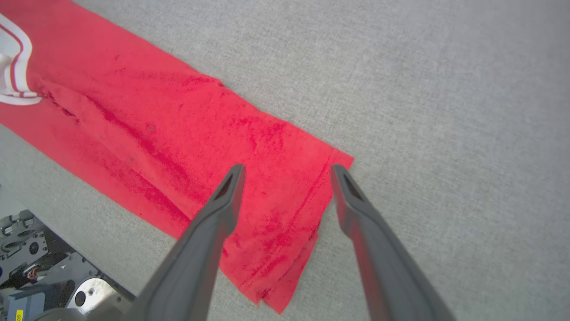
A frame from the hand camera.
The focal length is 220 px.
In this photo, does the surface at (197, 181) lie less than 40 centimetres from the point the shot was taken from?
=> Yes.
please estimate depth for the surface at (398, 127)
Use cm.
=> 17.8
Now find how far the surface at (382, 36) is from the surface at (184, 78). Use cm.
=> 18.8
